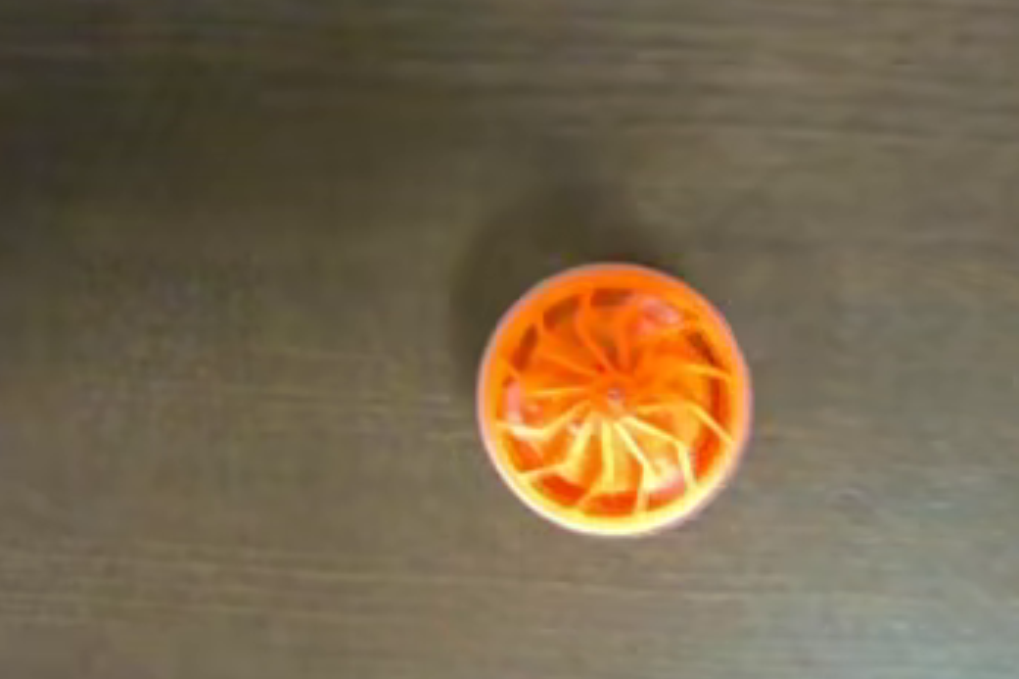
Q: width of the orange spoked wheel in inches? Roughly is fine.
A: Approximately 2 in.
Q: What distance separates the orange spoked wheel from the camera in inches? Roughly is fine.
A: Approximately 7 in.
